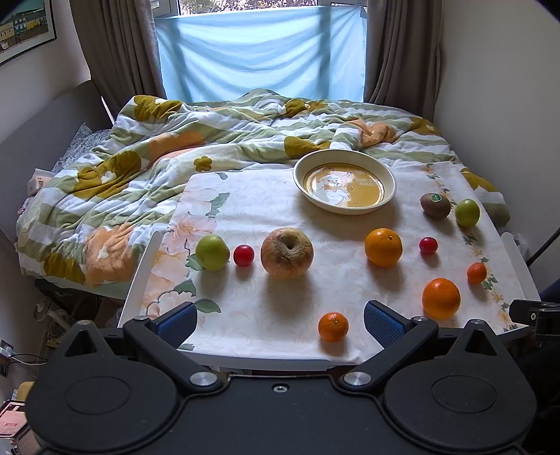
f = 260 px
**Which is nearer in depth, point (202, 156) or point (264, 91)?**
point (202, 156)

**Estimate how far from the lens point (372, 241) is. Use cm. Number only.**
35.1

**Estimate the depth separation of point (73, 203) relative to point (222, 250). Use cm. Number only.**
36.6

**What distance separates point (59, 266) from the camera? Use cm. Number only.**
68.1

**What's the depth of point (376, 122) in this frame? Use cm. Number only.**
108.3

